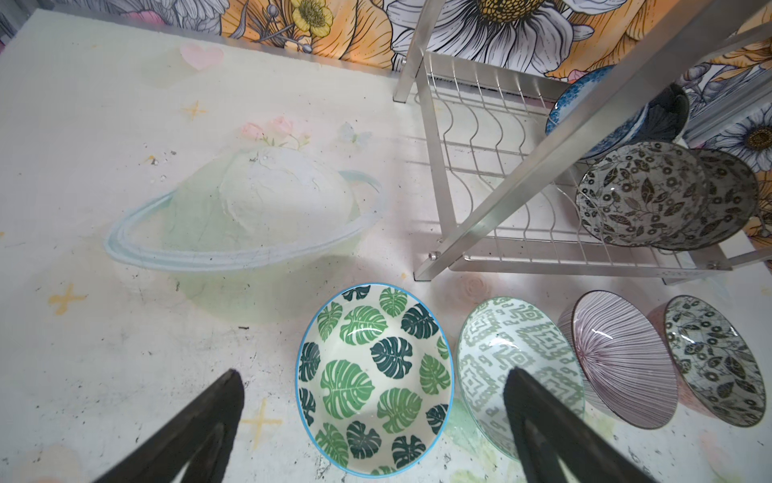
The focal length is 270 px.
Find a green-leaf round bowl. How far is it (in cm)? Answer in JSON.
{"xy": [374, 369], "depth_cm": 24.6}
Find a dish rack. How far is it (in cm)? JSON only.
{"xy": [494, 175], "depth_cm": 39.3}
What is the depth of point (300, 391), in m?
0.189
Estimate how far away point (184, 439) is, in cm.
6.5
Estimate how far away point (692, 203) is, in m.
0.296
